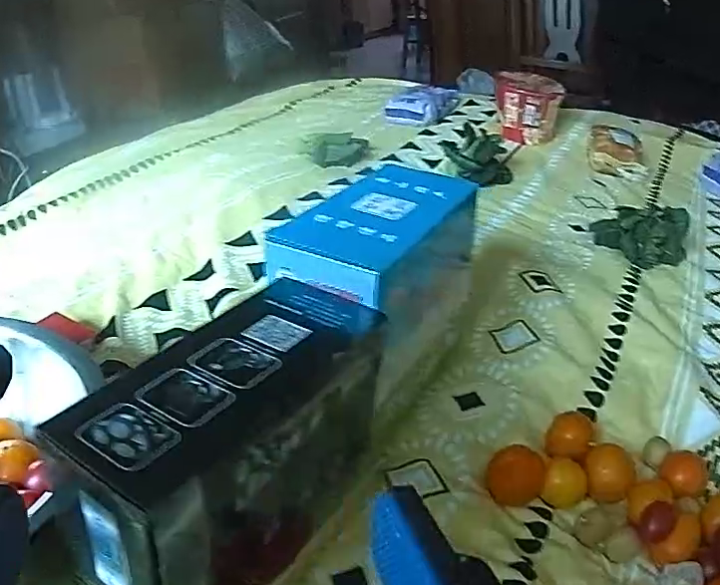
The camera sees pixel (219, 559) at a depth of 0.26m.
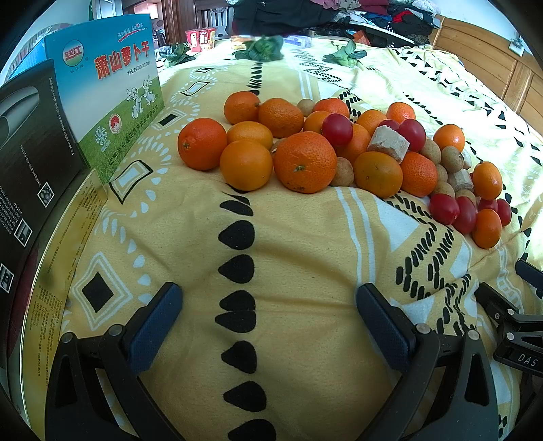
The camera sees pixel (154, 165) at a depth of 0.14m.
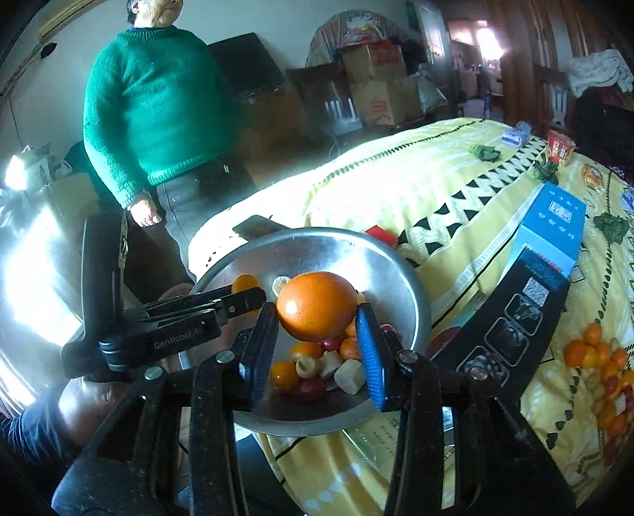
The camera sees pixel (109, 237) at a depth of 0.11m.
